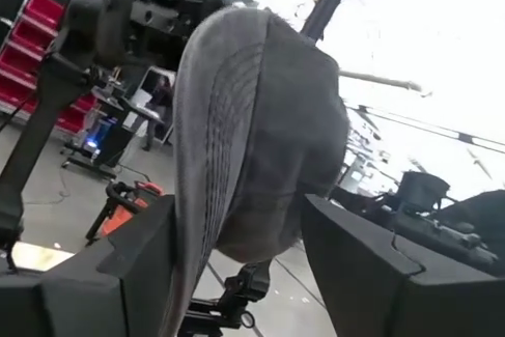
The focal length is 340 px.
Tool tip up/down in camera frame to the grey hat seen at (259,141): up
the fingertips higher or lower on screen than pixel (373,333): higher
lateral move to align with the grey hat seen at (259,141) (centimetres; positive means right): 0.7
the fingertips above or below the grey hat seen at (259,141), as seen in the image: below
